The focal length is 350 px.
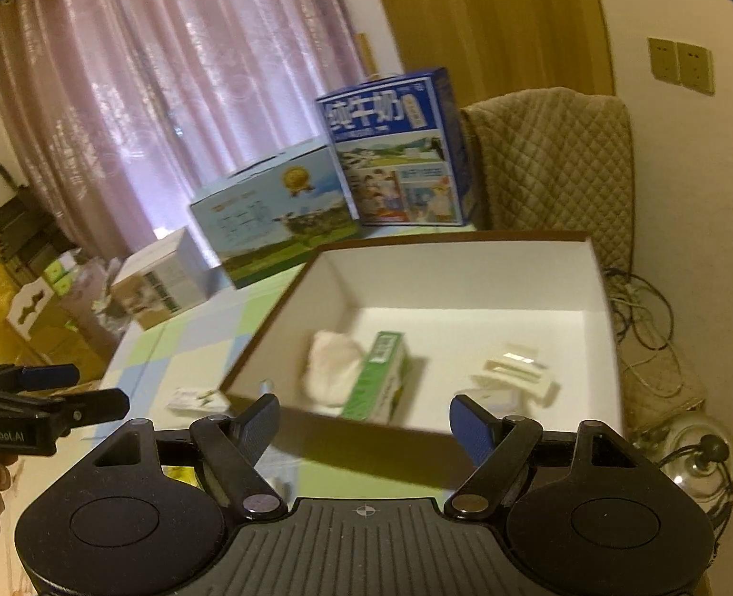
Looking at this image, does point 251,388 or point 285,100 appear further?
point 285,100

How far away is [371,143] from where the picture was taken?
0.589 meters

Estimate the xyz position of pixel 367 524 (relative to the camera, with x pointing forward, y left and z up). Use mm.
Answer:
(51, 0, -38)

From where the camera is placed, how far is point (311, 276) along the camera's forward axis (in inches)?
17.92

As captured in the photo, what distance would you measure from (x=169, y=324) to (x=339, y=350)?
47.0cm

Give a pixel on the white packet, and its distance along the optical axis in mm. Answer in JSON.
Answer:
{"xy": [197, 401], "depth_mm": 444}

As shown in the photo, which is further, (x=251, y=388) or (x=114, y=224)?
(x=114, y=224)

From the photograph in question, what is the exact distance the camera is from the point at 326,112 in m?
0.582

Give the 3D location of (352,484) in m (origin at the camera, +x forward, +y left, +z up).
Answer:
(0.326, 0.014, -0.188)

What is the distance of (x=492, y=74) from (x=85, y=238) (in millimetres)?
2034

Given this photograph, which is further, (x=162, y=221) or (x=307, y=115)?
(x=162, y=221)

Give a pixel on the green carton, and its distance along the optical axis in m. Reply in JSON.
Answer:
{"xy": [378, 379], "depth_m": 0.349}

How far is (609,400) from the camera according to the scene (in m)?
0.221

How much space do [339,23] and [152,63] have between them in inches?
31.83

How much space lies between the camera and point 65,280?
1.158m

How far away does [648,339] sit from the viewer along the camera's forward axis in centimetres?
65.3

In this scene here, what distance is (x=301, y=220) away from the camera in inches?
25.13

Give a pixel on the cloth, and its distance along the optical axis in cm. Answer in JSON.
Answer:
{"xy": [333, 367], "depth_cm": 40.8}

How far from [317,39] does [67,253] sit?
140.3 cm

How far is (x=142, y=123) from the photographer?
4.066ft
